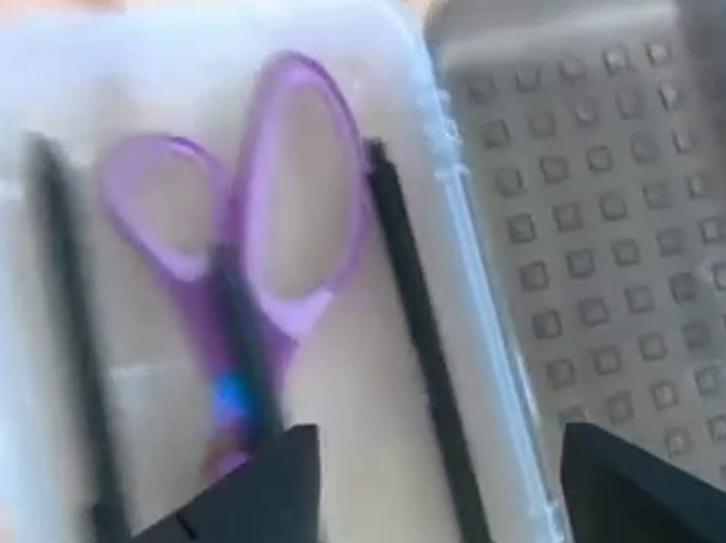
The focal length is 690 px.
is the gripper's straight-ahead path within 18 mm of the black pen at pixel (384, 179)?
a. No
b. Yes
a
Would the fingertips undershoot the purple-handled scissors at pixel (291, 74) if the gripper advanced 59 mm?
a. Yes
b. No
a
The black pen at pixel (384, 179) won't move. To reach it, does the purple-handled scissors at pixel (291, 74) go up or down in the image?
a. down
b. up
a
Looking at the image, are the gripper's fingertips to the left or to the right of the purple-handled scissors at pixel (291, 74)?
a. left
b. right
b
If we drive the gripper forward 50 mm, do the fingertips stop short of the point where they'd be even with the black pen at pixel (384, 179)?
a. Yes
b. No
a
